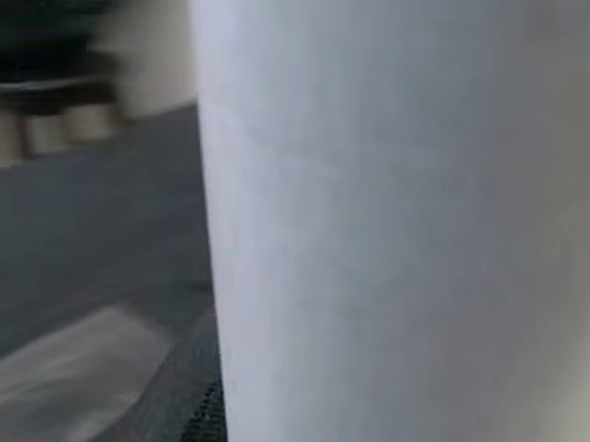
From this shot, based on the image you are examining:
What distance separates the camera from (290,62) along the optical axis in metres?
0.05

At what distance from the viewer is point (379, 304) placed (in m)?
0.05

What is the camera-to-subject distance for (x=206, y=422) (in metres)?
0.07

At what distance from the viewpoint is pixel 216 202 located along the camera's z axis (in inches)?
2.36

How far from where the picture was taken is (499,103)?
0.144ft

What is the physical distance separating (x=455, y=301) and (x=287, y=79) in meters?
0.02

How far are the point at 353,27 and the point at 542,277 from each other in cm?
2.4

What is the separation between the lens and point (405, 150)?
0.05 metres

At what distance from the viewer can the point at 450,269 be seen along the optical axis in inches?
1.94

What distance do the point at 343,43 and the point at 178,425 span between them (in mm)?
42

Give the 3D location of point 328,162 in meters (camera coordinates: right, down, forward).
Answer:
(0.003, -0.004, 0.049)

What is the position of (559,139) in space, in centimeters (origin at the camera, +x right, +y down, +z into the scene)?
(1.9, -0.6, 4.5)

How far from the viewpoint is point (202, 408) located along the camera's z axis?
0.07 meters

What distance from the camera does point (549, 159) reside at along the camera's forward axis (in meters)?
0.04

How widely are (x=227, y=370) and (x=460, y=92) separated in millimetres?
33

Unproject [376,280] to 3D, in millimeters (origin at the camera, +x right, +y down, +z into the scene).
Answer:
(7, 5, 51)
